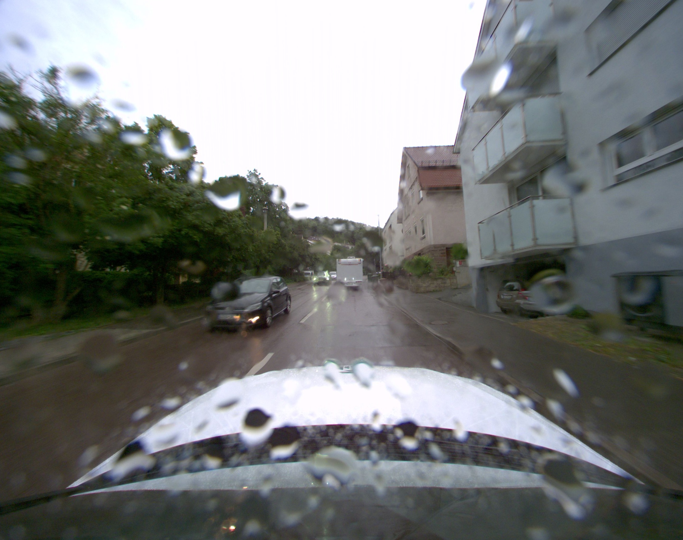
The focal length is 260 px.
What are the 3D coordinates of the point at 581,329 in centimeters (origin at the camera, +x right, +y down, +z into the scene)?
(470, 121, 511)

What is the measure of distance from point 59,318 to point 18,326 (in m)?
1.17

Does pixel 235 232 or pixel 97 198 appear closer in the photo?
pixel 97 198

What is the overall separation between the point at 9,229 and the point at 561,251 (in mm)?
13976

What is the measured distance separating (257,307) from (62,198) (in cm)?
782

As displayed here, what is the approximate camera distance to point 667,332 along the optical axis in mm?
4721

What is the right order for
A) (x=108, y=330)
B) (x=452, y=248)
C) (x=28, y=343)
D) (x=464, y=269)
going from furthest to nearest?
1. (x=452, y=248)
2. (x=464, y=269)
3. (x=108, y=330)
4. (x=28, y=343)

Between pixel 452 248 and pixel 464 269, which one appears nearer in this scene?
pixel 464 269

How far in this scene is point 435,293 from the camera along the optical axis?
45.1 ft

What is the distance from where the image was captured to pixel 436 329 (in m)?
6.28

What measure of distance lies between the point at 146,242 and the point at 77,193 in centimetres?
202

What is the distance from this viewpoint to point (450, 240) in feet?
60.6

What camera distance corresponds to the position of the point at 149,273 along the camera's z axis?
52.3ft

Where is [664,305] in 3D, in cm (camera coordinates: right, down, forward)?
(513, 59, 411)

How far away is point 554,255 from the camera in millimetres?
7781

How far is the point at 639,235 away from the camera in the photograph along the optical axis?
5177mm

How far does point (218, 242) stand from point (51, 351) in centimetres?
597

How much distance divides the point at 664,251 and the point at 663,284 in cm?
116

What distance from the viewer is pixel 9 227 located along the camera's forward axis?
581cm

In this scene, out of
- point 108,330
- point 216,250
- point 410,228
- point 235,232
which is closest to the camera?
point 108,330

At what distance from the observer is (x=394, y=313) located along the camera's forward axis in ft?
30.3

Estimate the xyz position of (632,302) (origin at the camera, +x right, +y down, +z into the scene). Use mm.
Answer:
(5265, 608, 4705)

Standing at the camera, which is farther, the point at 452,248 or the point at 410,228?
the point at 410,228
